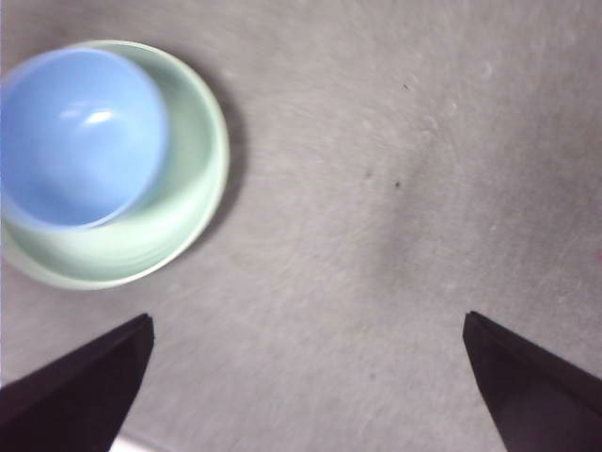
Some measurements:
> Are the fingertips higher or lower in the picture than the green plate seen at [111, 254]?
Lower.
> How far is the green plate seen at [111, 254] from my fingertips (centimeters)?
~26.4 centimeters.
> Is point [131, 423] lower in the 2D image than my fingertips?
Yes.
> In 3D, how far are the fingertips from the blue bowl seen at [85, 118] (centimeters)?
~30.8 centimeters.
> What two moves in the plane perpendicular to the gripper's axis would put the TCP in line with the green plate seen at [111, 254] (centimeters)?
Left 15.6 centimeters / down 7.1 centimeters.
